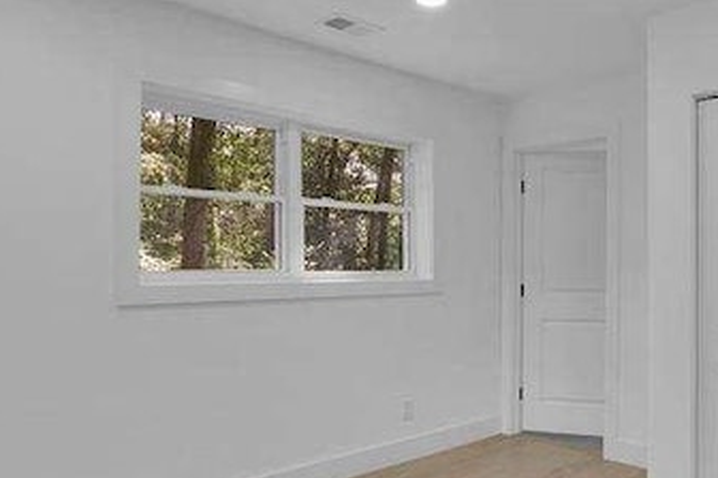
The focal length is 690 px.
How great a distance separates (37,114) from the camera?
10.00 feet

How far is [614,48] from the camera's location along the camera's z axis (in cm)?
372

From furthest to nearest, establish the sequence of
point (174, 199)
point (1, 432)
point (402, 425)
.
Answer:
point (402, 425) → point (174, 199) → point (1, 432)

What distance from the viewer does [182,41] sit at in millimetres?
3446

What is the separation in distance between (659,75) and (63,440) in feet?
10.2

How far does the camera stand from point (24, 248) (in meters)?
2.98

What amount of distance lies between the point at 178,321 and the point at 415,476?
5.42ft

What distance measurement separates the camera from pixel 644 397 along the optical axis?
4.00 meters

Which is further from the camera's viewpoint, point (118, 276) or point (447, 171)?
point (447, 171)

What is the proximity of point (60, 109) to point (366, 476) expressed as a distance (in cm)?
247

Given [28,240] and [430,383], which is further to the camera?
[430,383]

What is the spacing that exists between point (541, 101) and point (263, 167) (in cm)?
205

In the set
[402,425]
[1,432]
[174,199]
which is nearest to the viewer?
[1,432]

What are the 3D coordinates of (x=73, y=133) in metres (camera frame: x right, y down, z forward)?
(-1.19, -0.44, 3.14)

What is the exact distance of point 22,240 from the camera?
2.98m

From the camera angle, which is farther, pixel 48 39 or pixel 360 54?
pixel 360 54

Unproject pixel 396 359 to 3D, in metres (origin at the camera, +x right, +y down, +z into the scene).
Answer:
(0.25, 0.76, 4.25)

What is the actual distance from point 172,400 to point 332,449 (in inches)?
40.4

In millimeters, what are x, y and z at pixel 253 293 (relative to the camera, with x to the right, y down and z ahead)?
(-527, 288, 3626)

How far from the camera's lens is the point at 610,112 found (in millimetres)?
4285

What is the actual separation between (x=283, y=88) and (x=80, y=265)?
4.52 feet

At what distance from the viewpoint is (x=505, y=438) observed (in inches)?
185

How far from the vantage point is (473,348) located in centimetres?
470
